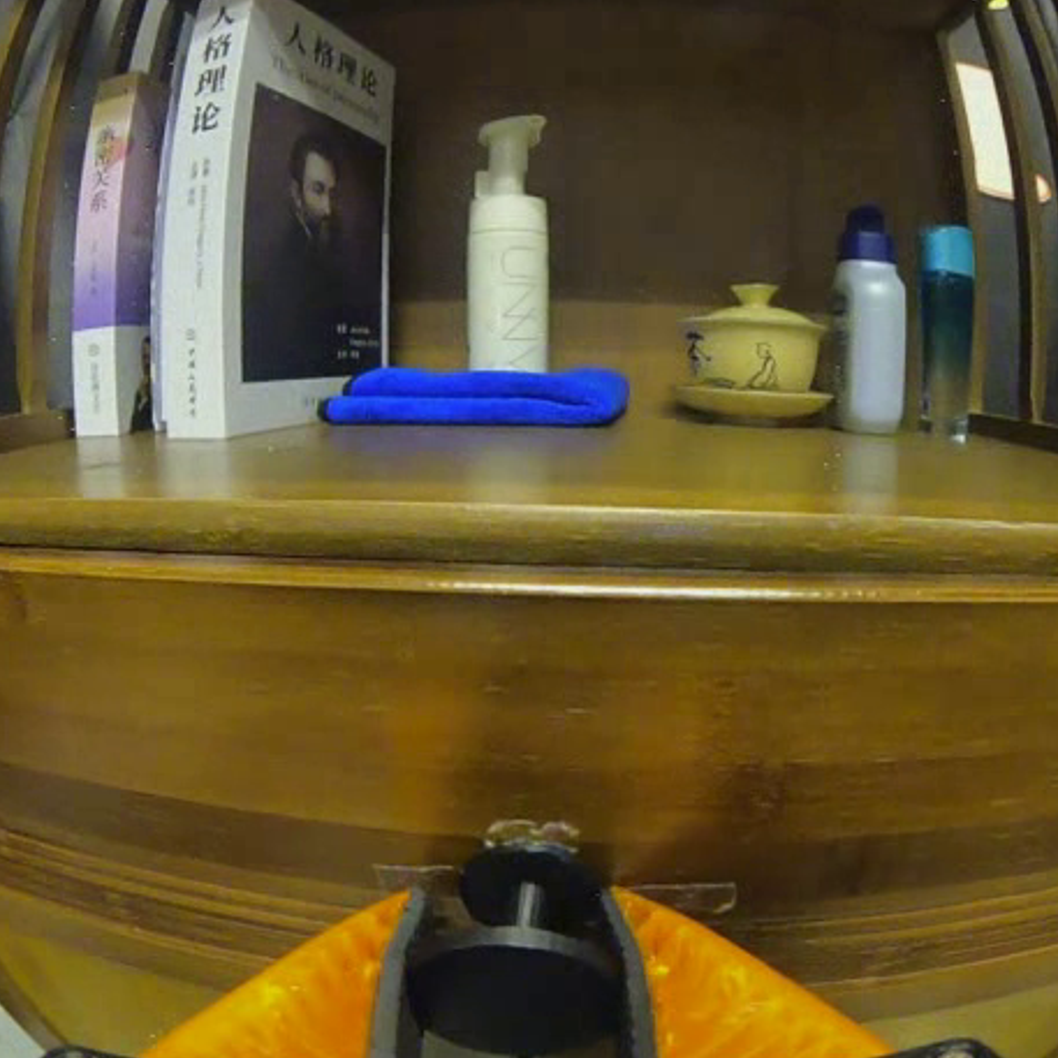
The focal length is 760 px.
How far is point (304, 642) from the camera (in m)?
0.140
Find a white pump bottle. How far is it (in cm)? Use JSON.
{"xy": [508, 260], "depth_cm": 36.9}
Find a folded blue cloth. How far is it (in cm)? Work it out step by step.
Position in the image: (480, 397)
Edge pixels: (332, 397), (626, 397)
Size in the image = 626 - 332 = 294 px
True size ≈ 14.4 cm
Distance = focal length * true size / size in the image = 760 * 14.4 / 294 = 37.2 cm
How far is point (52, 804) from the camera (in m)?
0.163
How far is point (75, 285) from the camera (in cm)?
32.1
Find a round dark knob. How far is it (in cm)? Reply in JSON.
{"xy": [515, 975], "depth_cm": 10.6}
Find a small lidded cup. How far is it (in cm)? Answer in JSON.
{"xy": [753, 341], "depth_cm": 34.8}
